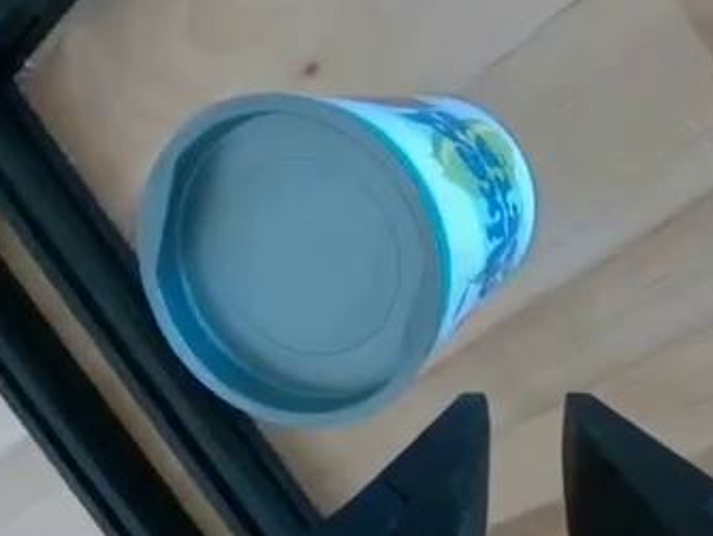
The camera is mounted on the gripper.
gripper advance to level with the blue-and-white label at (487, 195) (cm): 5.7
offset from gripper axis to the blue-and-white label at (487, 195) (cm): 0.4 left and 2.5 up
